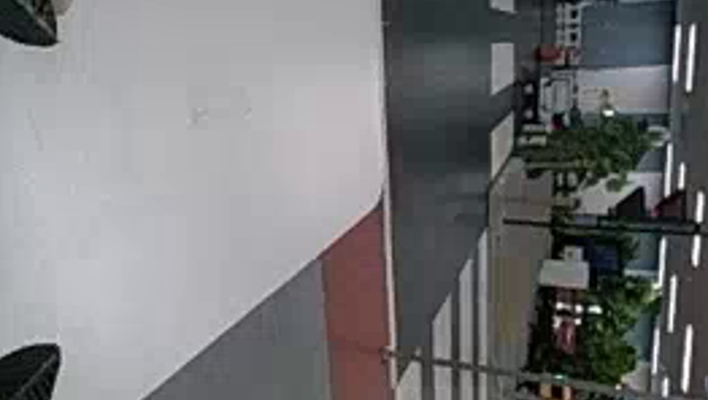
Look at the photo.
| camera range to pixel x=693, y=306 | 33.4 ft |
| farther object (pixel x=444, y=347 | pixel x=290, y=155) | Pixel x=444, y=347 |
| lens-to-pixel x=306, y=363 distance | 8.0 ft |
